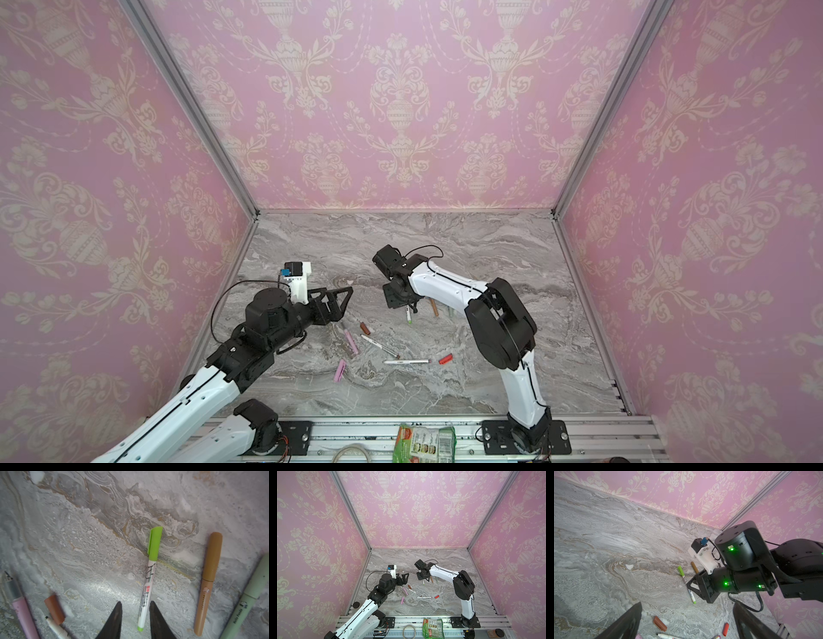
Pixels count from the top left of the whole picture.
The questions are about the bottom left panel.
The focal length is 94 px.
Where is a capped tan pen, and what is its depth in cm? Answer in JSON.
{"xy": [207, 584], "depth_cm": 12.4}
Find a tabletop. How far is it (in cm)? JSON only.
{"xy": [81, 561], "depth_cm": 13.6}
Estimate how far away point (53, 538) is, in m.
0.133
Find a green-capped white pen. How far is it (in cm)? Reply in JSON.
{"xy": [149, 581], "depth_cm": 13.6}
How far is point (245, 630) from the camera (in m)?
0.143
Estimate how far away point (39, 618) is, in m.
0.150
